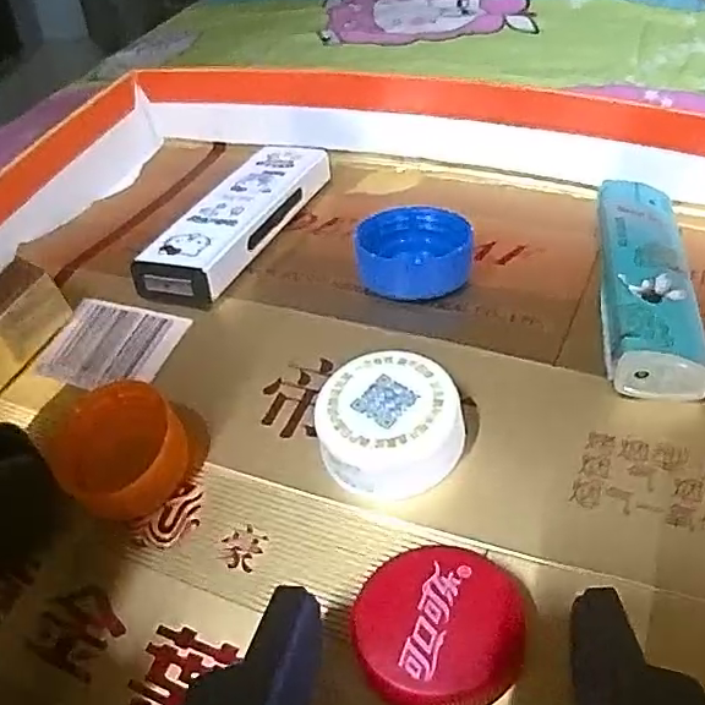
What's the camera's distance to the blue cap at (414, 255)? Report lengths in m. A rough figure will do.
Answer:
0.20 m
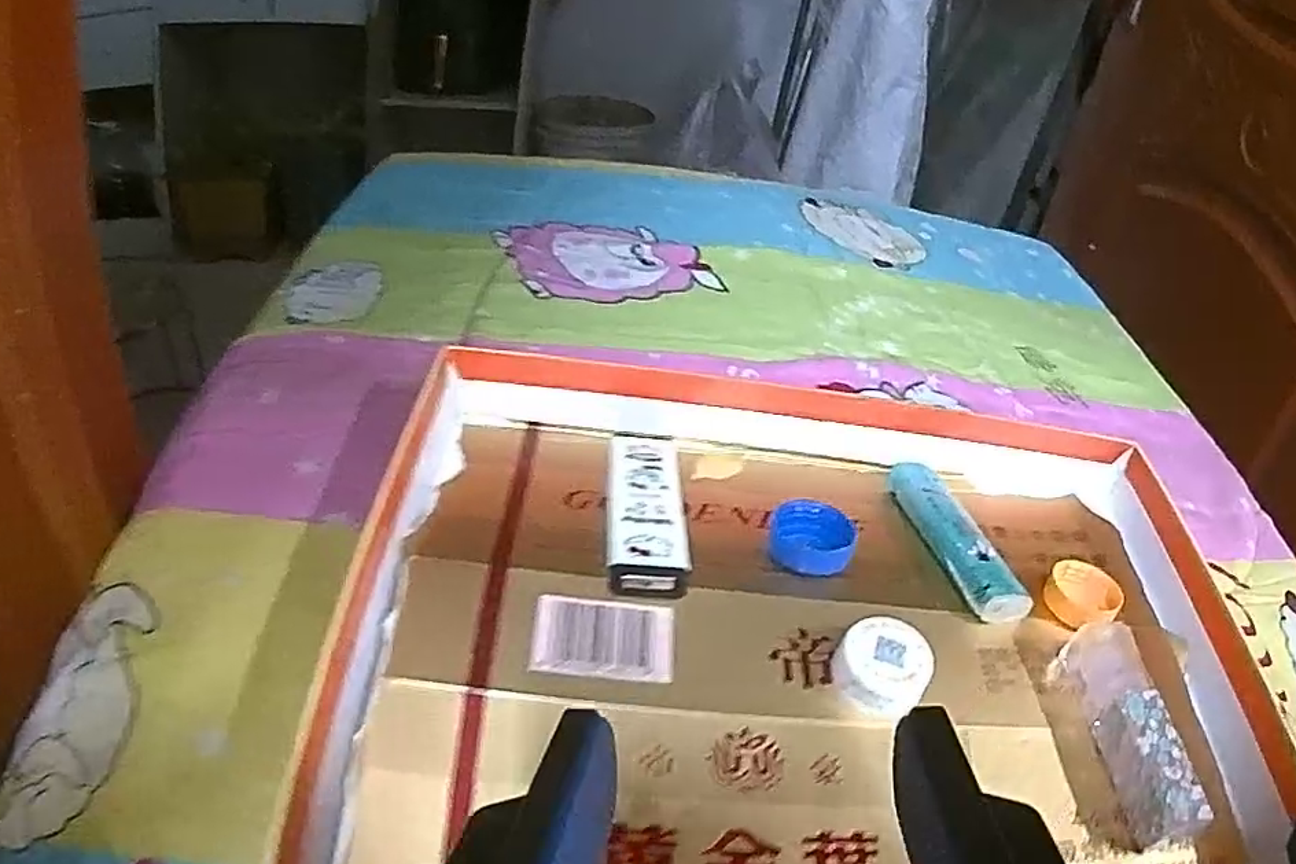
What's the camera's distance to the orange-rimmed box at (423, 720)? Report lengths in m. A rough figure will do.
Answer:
0.22 m
